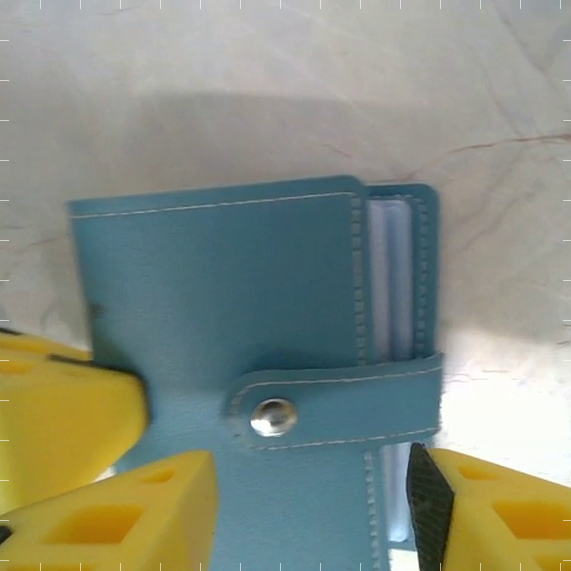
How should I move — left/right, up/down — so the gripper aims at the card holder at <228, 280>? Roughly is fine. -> 19 mm to the left; 28 mm up
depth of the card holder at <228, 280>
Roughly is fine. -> about 106 mm
